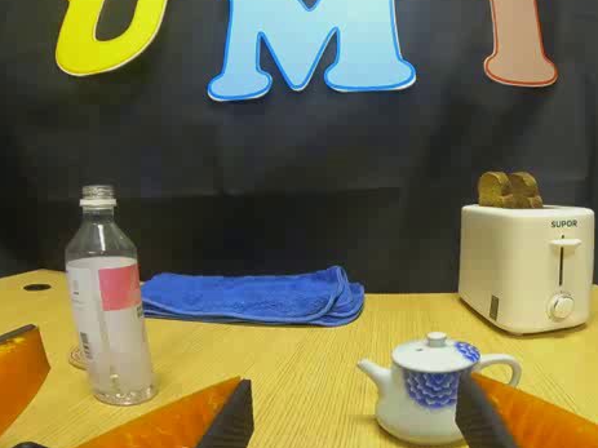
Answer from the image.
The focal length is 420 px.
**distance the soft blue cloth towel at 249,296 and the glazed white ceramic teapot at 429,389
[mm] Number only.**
375

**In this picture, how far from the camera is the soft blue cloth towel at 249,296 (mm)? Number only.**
573

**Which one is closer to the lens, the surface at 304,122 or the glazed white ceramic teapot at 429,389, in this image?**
glazed white ceramic teapot at 429,389

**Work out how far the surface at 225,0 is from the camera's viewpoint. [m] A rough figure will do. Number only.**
0.65

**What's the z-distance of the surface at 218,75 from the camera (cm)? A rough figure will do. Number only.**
66

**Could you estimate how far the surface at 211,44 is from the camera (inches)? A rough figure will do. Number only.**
26

